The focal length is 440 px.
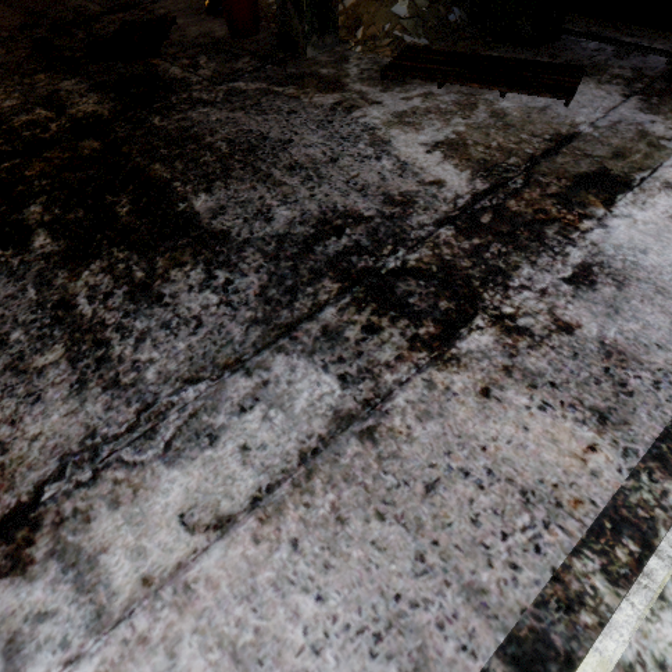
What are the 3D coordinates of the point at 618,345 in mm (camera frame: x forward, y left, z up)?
(2668, -1621, -60)

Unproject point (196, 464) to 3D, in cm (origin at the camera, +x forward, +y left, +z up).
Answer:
(220, 72, -66)

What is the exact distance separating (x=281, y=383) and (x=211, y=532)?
2.85 ft

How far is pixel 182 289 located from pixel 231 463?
1388 mm

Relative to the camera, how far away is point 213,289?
304 cm

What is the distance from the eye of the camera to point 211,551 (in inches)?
75.9

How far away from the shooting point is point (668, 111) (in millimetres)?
4478

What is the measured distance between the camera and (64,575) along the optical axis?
6.11 ft

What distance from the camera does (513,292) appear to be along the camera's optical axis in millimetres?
2966

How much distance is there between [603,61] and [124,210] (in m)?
5.37

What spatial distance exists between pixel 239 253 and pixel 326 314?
0.91 m

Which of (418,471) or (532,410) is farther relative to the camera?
(532,410)

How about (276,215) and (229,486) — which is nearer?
(229,486)

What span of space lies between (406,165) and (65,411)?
327 centimetres

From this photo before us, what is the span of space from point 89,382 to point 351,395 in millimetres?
1552

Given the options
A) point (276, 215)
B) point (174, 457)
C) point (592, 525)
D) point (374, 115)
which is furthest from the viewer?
point (374, 115)

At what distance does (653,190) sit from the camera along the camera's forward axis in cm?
366

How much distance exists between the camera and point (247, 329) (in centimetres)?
279

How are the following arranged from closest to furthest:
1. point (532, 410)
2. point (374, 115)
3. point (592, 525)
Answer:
point (592, 525), point (532, 410), point (374, 115)

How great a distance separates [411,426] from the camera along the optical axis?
2.33m

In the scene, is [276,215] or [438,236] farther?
[276,215]

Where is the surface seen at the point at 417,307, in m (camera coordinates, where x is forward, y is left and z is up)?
(2.89, -0.51, 0.18)

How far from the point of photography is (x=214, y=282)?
10.1 ft
